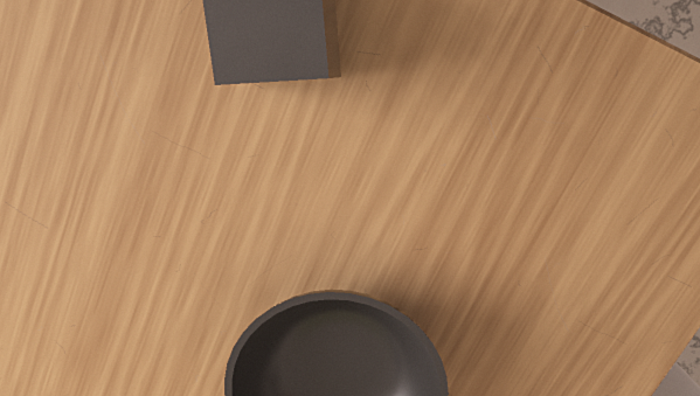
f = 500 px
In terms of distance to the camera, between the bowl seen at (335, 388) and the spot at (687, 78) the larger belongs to the bowl seen at (335, 388).
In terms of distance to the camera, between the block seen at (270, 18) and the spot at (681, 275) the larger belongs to the spot at (681, 275).
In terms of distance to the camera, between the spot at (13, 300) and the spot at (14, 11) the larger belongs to the spot at (13, 300).
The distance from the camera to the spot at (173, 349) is 232 mm.
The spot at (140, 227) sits 219 mm from the camera.
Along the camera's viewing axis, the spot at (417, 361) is 210 mm out.
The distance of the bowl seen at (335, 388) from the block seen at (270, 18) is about 158 mm.
